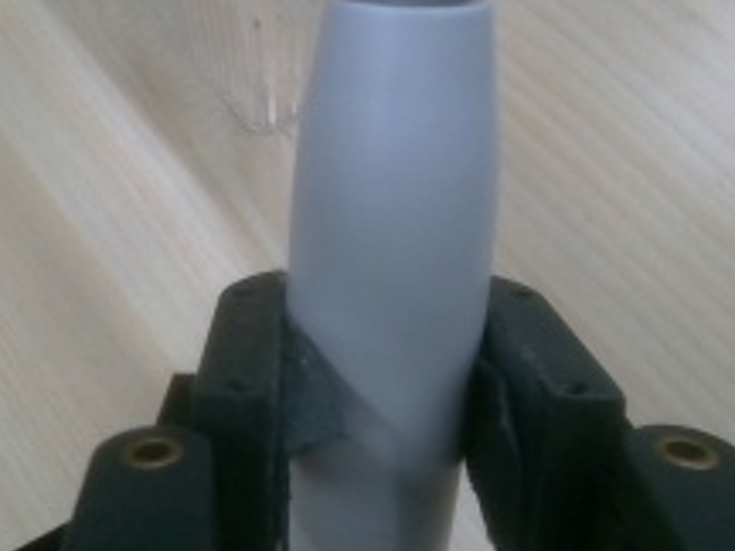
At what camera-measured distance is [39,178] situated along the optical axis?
226 millimetres

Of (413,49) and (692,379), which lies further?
(692,379)

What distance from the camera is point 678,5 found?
29.0cm

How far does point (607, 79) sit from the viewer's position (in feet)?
0.887

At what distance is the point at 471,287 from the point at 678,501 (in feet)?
0.102

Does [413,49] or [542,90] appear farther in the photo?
[542,90]

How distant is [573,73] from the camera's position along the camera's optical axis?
0.269 metres

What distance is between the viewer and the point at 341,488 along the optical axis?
0.297ft

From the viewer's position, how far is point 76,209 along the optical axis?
0.223 m

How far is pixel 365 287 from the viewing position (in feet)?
0.267

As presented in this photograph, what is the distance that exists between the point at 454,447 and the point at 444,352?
0.014 m

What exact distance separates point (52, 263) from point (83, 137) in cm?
4.6

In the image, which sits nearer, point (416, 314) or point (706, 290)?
point (416, 314)

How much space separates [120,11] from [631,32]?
18.6 centimetres

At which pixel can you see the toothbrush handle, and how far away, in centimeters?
(389,215), 7.8 centimeters

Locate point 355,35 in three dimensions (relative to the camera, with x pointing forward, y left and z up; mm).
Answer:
(75, 1, 24)

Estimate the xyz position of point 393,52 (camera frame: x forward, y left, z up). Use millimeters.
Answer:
(74, -2, 22)

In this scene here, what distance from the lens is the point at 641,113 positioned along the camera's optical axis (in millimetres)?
265
